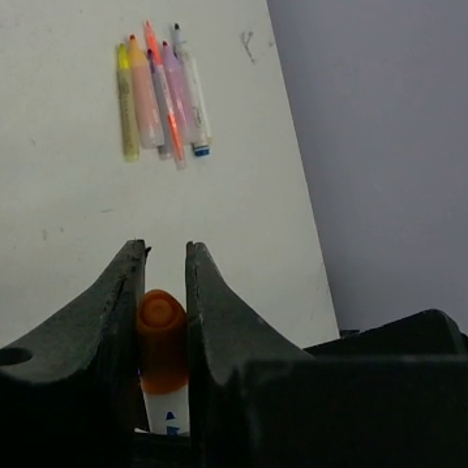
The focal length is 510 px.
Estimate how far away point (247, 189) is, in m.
0.59
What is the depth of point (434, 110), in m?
0.68
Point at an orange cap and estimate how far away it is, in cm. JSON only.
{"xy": [162, 317], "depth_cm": 11.1}
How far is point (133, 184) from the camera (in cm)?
43.7
